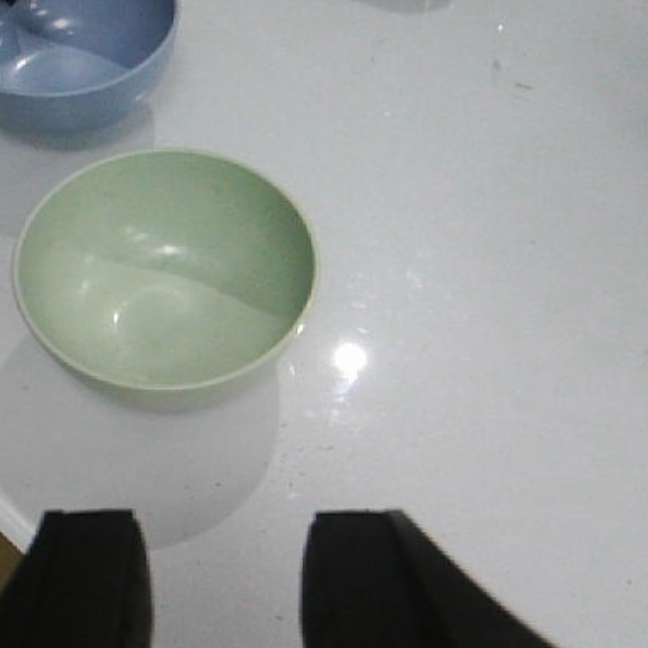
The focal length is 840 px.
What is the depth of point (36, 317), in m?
0.353
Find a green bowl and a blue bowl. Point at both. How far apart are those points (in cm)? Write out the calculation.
Green bowl: at (167, 262), depth ≈ 41.9 cm
Blue bowl: at (62, 62), depth ≈ 52.0 cm
Difference across the image ≈ 15.1 cm
Depth difference = 52.0 − 41.9 = 10.1 cm
Distance = √(difference across the image² + depth difference²) = √(15.1² + 10.1²) = 18.2 cm
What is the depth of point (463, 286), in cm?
43.3
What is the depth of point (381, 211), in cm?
45.9
